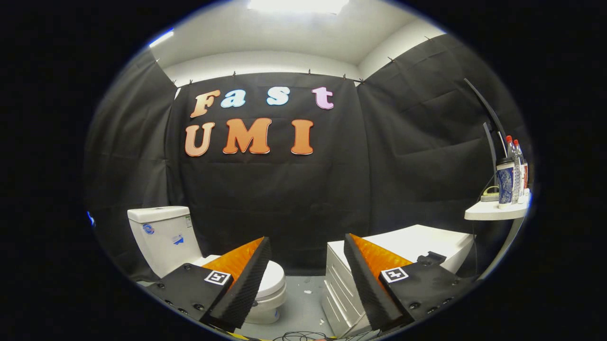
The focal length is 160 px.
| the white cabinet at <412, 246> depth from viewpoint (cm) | 44 |
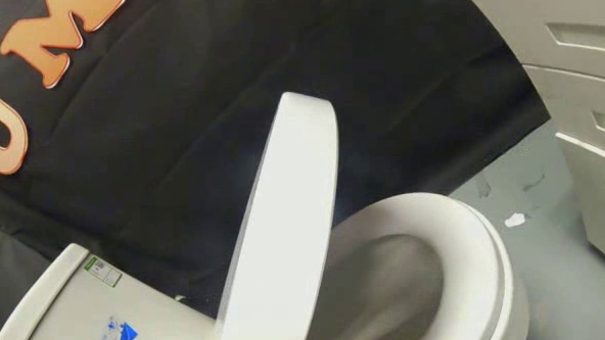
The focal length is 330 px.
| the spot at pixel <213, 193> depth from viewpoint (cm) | 101 |
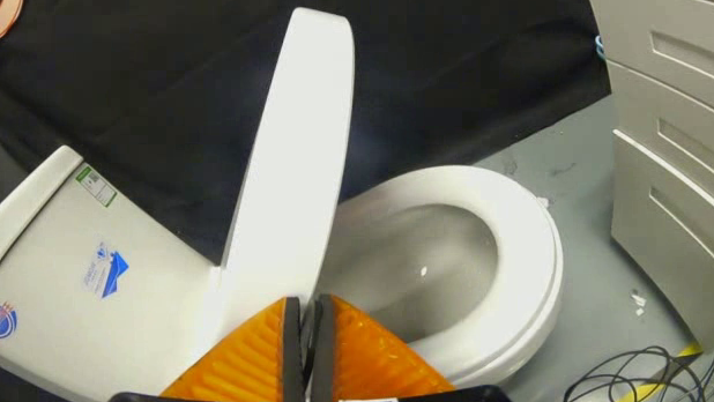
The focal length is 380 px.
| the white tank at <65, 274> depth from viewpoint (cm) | 34 |
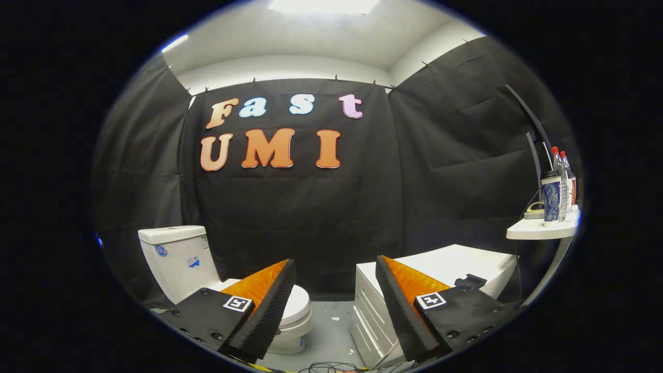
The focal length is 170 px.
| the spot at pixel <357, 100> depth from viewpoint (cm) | 128 |
